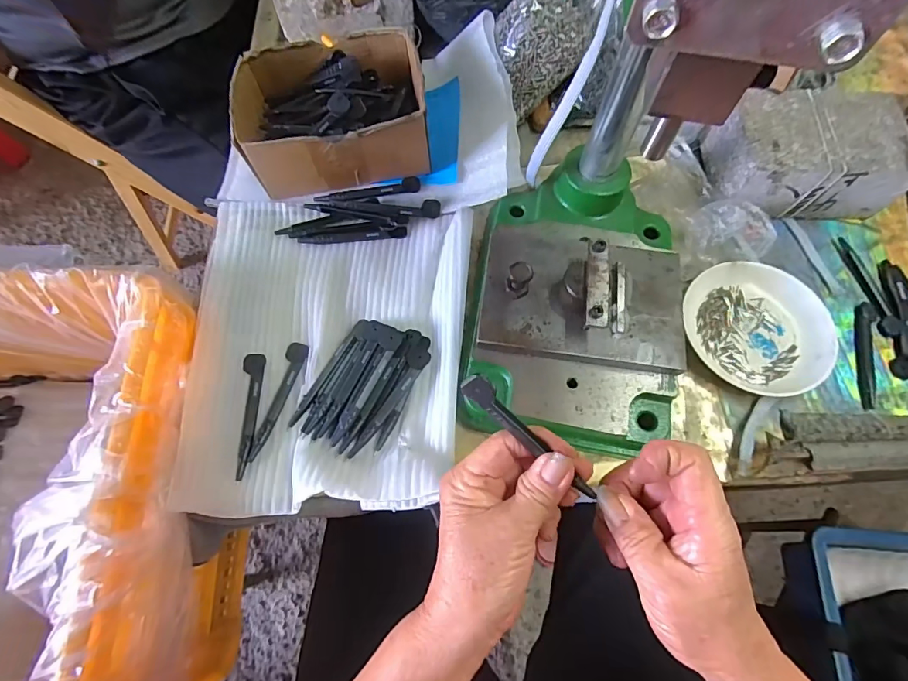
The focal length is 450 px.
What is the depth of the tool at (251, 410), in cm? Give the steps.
Edges: (250, 353), (242, 479)
True span across the line of sight ≈ 9.7 cm
Span in pixels = √((250 - 242)² + (479 - 353)²) = 126 px
Depth = focal length × true span / span in pixels = 450 × 9.7 / 126 = 34.6 cm
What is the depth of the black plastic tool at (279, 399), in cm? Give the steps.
Edges: (297, 342), (253, 461)
True span across the line of sight ≈ 10.0 cm
Span in pixels = √((297 - 253)² + (461 - 342)²) = 127 px
Depth = focal length × true span / span in pixels = 450 × 10.0 / 127 = 35.4 cm
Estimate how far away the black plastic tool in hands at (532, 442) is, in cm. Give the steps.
Edges: (466, 377), (591, 501)
True span across the line of sight ≈ 9.5 cm
Span in pixels = √((591 - 466)² + (501 - 377)²) = 176 px
Depth = focal length × true span / span in pixels = 450 × 9.5 / 176 = 24.3 cm
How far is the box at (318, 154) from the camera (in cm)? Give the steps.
Edges: (230, 130), (424, 99)
True span across the line of sight ≈ 18.5 cm
Span in pixels = √((424 - 230)² + (130 - 99)²) = 196 px
Depth = focal length × true span / span in pixels = 450 × 18.5 / 196 = 42.5 cm
